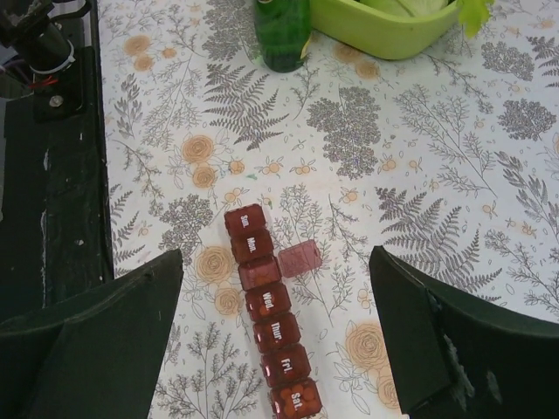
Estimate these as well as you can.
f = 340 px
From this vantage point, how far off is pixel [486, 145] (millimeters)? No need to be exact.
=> Roughly 383 millimetres
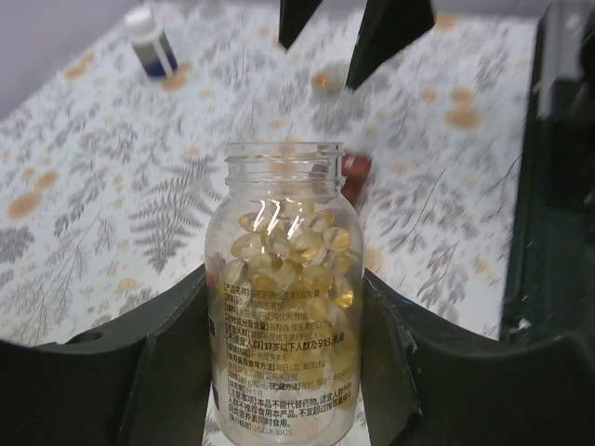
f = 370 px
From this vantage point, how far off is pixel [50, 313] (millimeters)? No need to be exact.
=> Roughly 345 millimetres
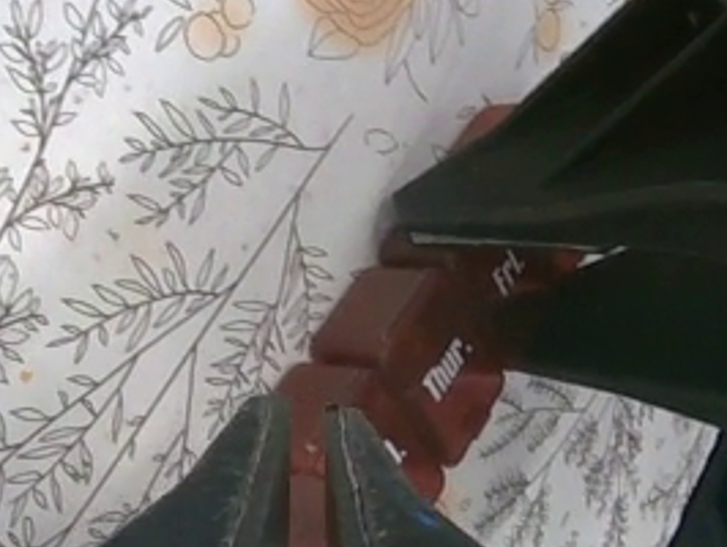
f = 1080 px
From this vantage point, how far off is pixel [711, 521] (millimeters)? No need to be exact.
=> Roughly 391 millimetres
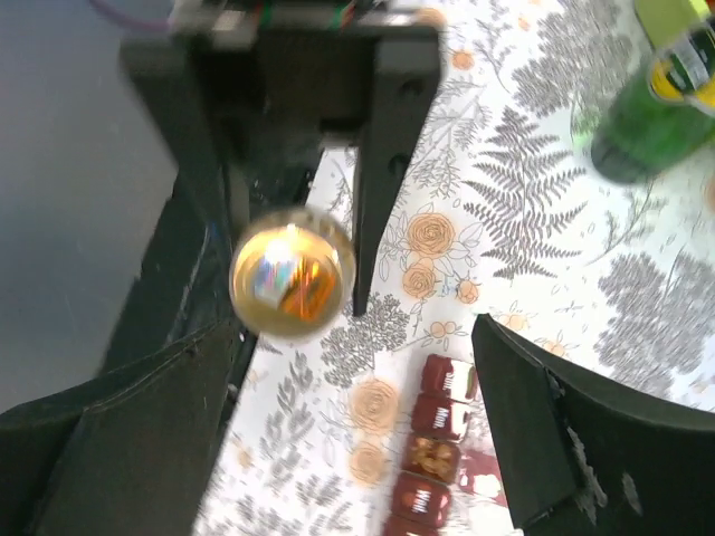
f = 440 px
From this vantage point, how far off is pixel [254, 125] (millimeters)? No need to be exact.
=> Roughly 188 millimetres
